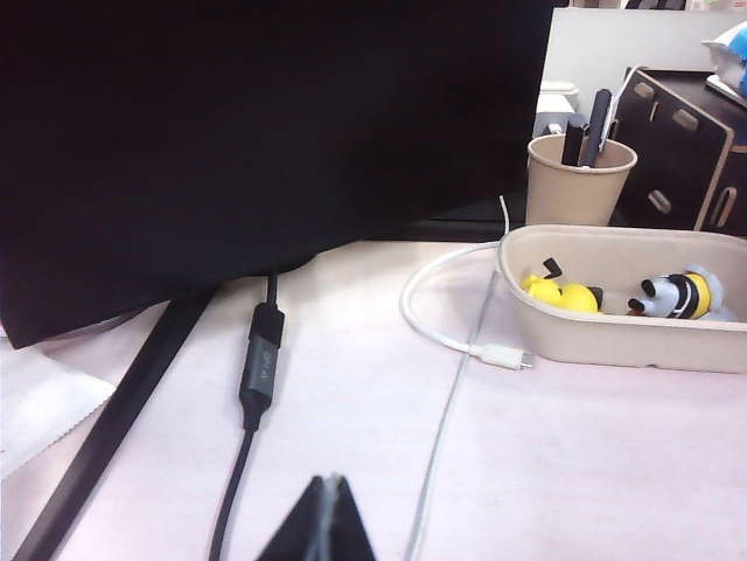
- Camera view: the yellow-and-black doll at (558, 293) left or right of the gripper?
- Right.
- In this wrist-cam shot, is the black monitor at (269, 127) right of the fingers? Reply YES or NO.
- NO.
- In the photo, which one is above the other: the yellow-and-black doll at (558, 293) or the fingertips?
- The yellow-and-black doll at (558, 293).
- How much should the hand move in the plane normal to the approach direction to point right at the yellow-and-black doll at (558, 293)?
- Right 12.1cm; down 9.4cm.
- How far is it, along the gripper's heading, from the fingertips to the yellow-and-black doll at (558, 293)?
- Approx. 23.4cm.
